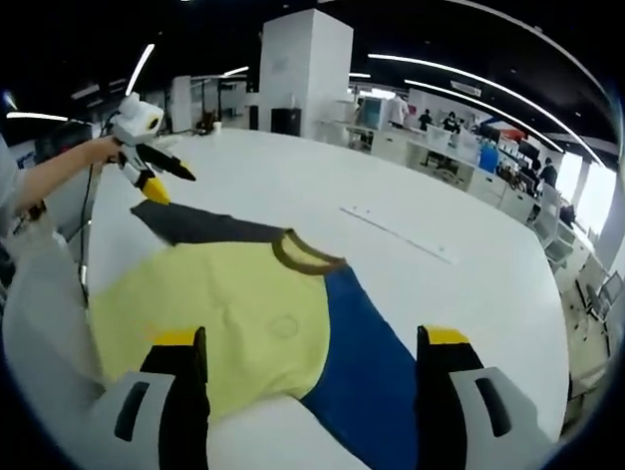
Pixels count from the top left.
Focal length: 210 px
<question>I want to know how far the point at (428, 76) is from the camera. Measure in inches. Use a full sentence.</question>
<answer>Looking through the camera, the point at (428, 76) is about 158.4in away.</answer>
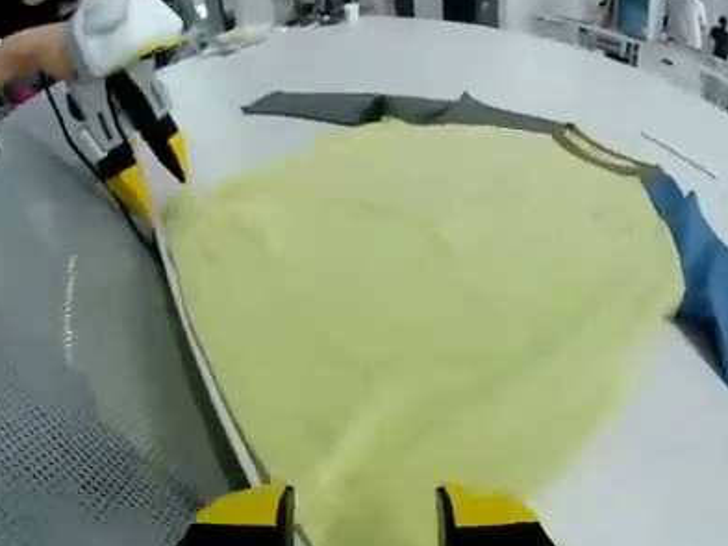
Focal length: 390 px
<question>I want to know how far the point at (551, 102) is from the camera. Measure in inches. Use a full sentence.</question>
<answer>Looking through the camera, the point at (551, 102) is about 19.3in away.</answer>
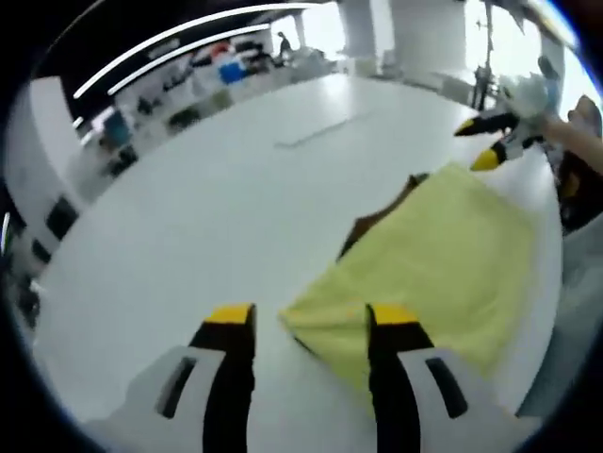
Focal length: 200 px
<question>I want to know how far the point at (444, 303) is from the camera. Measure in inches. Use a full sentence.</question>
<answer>Looking through the camera, the point at (444, 303) is about 6.1in away.</answer>
